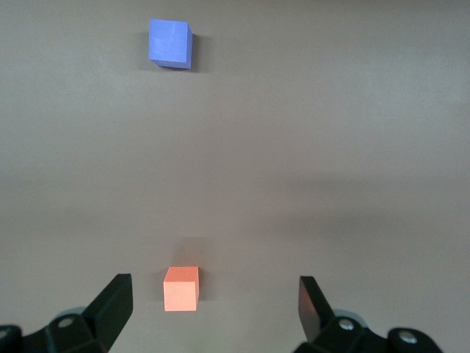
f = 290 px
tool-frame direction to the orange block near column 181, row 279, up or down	Down.
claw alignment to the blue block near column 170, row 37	Left 91 mm, up 247 mm.
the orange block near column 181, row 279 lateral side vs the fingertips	Left.
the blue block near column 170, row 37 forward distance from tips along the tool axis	314 mm.
